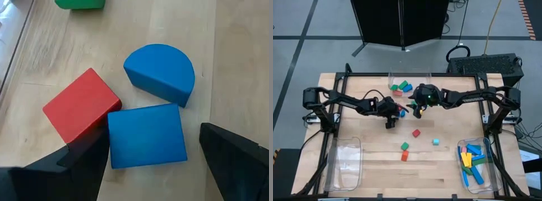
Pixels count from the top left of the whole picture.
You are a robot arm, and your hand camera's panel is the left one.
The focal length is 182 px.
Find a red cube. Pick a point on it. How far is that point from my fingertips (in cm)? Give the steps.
Where the fingertips would meet: pixel (154, 133), depth: about 11.0 cm
Red cube: pixel (82, 105), depth: about 9.9 cm
Forward = object depth - fingertip depth = 9.9 - 11.0 = -1.1 cm
Right of the fingertips: about -4.1 cm
Down from the fingertips: about -1.7 cm
Distance = sqrt(forward^2 + right^2 + down^2) = sqrt((-1.1)^2 + (-4.1)^2 + (-1.7)^2) = 4.6 cm
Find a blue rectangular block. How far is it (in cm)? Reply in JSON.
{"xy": [146, 135], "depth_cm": 8.9}
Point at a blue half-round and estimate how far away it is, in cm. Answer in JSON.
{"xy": [162, 73], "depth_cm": 9.0}
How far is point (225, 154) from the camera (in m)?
0.080
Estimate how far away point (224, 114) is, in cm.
10.9
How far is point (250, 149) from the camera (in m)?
0.072
